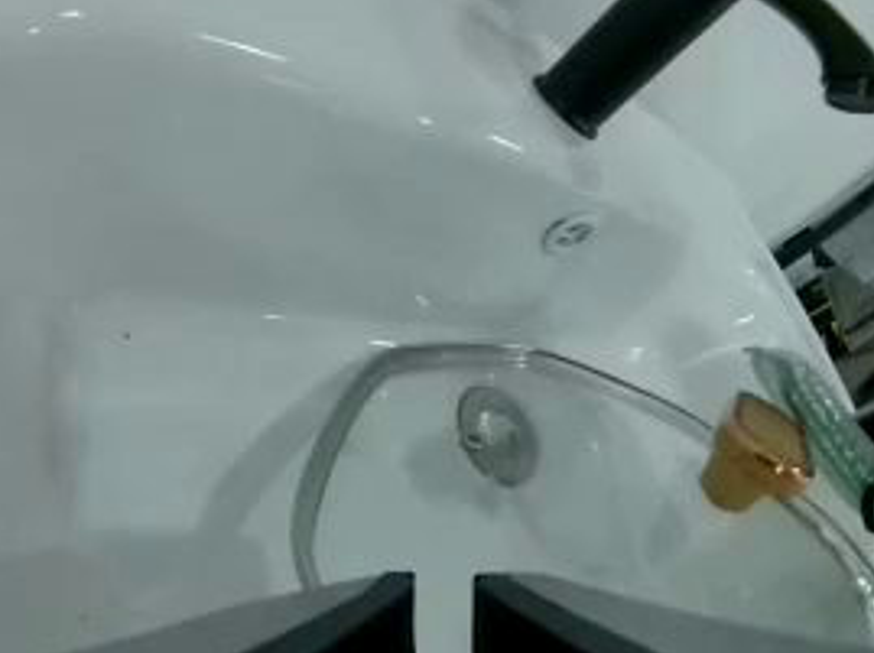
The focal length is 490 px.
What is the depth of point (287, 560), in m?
0.169
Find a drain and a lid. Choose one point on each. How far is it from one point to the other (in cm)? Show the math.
Drain: at (498, 436), depth ~ 27.0 cm
Lid: at (622, 492), depth ~ 30.7 cm
Difference across the image ~ 9.9 cm
Depth difference = 30.7 - 27.0 = 3.7 cm
Total distance = sqrt(difference across the image**2 + depth difference**2) = sqrt(9.9**2 + 3.7**2) = 10.6 cm
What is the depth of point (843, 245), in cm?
83.0
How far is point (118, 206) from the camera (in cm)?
13.5
